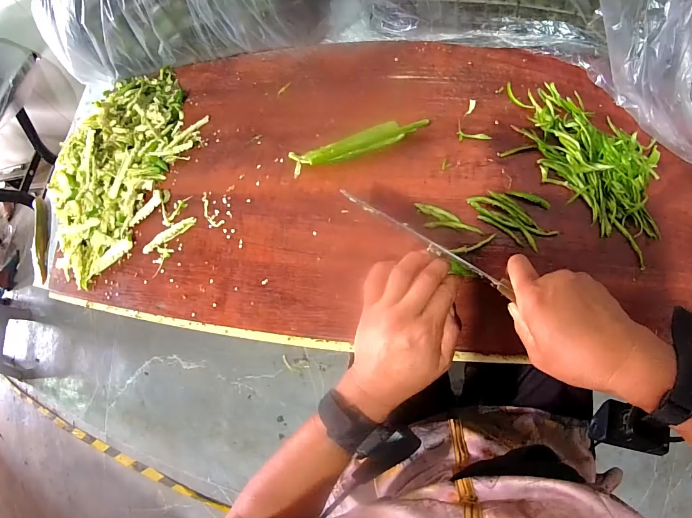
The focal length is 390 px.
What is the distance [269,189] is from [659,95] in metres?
0.460

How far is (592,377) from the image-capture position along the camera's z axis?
0.659ft

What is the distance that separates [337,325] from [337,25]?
40.9 cm

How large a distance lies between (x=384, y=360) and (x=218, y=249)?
0.756ft

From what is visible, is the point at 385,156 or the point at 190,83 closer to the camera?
the point at 385,156

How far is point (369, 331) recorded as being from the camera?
1.107ft

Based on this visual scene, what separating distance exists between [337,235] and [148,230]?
252 millimetres

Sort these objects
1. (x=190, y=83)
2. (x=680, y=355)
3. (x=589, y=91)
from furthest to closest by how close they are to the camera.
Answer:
(x=190, y=83), (x=589, y=91), (x=680, y=355)

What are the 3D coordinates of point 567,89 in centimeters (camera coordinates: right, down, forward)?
(26.9, -21.3, 38.6)

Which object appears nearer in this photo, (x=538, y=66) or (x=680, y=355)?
(x=680, y=355)

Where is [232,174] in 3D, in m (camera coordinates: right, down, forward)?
(-0.140, -0.103, 0.449)

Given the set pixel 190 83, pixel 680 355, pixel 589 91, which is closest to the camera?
pixel 680 355

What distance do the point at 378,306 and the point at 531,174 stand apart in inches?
8.65

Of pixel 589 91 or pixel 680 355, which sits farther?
pixel 589 91

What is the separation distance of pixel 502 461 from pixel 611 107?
43.3 cm

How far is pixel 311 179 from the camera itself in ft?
1.388

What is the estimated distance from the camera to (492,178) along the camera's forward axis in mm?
380

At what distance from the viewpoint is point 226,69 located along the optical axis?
50.8cm

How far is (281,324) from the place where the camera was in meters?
0.386

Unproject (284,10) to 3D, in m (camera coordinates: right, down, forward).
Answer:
(-0.090, -0.332, 0.432)

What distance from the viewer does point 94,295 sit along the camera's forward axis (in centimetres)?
45.0

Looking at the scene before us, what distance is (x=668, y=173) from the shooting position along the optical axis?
1.089ft

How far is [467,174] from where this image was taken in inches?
15.23
